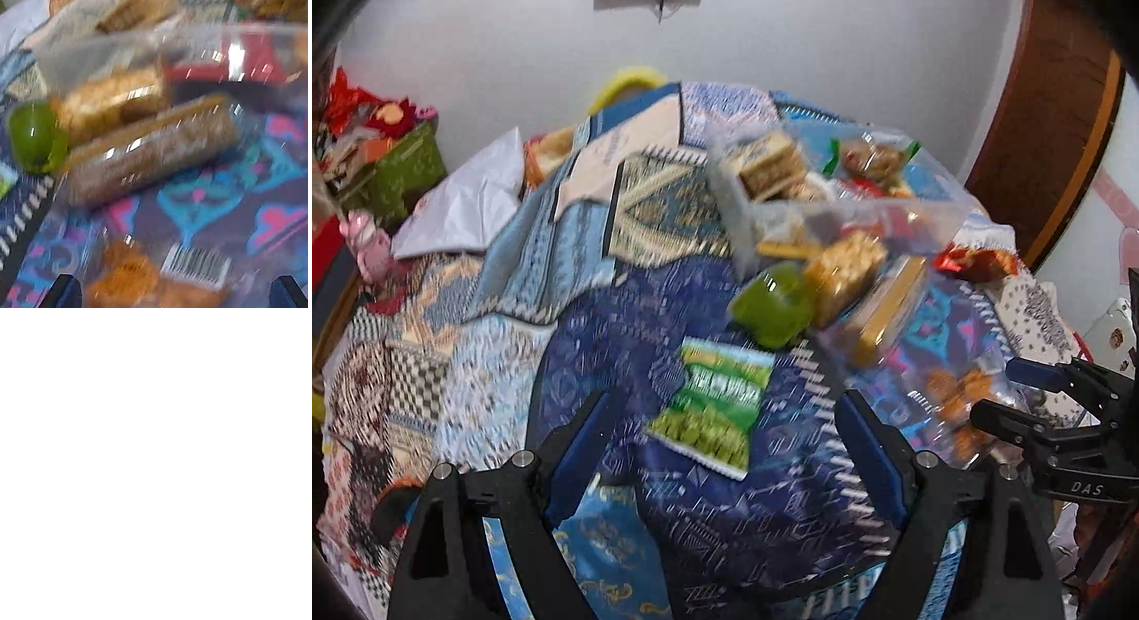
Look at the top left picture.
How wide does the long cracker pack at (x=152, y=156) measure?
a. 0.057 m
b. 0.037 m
b
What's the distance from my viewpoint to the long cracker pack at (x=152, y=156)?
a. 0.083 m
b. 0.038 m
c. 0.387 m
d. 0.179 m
d
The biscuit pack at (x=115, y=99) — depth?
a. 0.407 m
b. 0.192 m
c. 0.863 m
b
